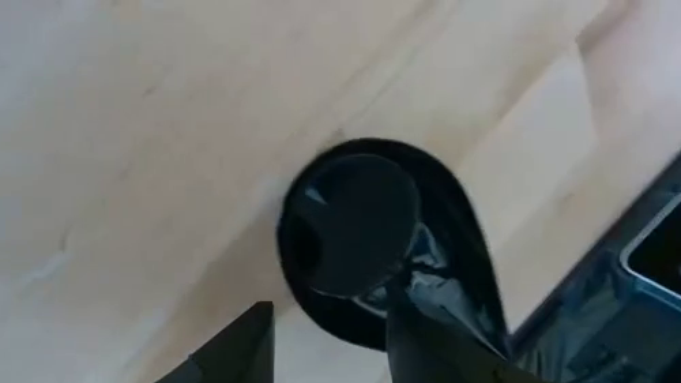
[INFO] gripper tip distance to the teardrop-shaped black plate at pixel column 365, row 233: 2.5 cm
